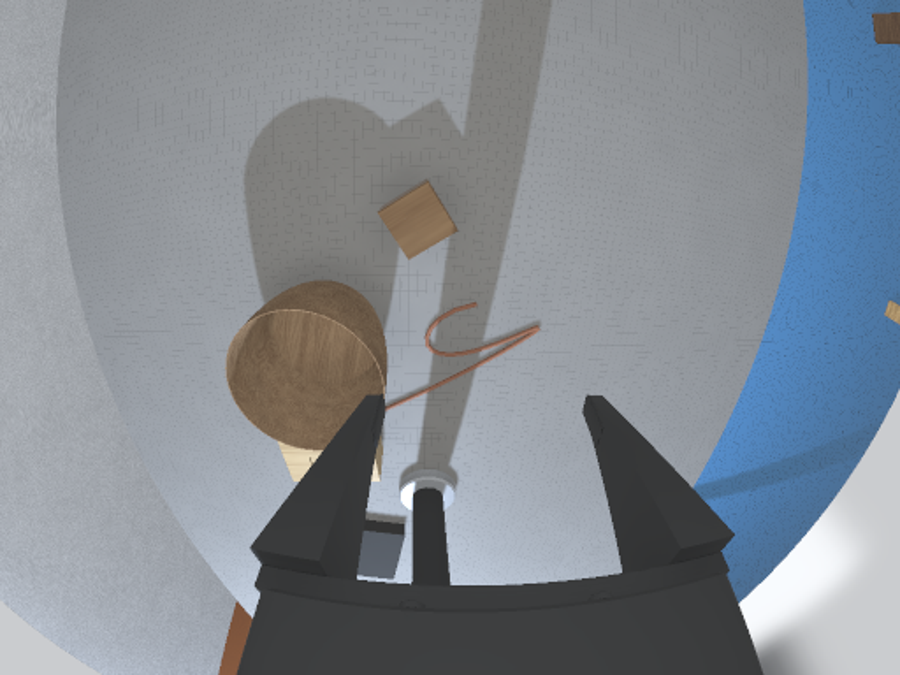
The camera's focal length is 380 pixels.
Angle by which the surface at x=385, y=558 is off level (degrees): 0
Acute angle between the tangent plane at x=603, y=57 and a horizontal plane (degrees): 0
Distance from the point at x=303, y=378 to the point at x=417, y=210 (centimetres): 26
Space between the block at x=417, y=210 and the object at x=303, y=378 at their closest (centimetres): 7
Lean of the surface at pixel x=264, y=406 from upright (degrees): 2
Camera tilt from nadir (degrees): 27
